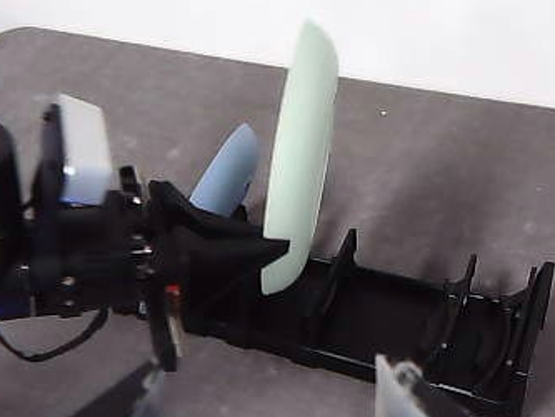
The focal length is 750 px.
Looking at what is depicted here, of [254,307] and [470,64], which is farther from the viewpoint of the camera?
[470,64]

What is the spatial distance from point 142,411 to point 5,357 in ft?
2.22

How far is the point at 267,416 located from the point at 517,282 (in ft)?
0.88

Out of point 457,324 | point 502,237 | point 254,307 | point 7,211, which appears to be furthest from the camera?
point 502,237

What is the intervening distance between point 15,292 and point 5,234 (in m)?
0.04

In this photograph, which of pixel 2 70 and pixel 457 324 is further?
pixel 2 70

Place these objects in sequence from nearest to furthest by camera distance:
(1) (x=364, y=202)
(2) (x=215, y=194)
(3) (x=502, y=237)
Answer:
(2) (x=215, y=194), (3) (x=502, y=237), (1) (x=364, y=202)

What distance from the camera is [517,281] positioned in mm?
712

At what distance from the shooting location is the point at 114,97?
3.317ft

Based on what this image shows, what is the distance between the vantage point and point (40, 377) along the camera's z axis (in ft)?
2.31

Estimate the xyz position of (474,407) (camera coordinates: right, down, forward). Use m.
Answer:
(0.163, 0.166, 0.618)

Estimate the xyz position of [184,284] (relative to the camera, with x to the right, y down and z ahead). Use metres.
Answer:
(-0.056, 0.046, 0.450)

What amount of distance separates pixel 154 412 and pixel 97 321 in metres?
0.59

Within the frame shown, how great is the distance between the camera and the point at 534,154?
832 mm

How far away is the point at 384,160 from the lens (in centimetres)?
85.6

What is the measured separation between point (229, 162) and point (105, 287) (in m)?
0.22

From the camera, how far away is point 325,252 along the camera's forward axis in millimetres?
770

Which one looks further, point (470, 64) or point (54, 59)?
point (54, 59)

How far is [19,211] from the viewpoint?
16.50 inches

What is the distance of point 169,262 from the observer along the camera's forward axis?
0.44 m

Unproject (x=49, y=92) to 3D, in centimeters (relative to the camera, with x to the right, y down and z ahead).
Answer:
(-31.2, -15.8, 103.7)

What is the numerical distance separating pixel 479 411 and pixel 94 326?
348 mm

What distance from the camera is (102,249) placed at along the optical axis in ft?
1.41
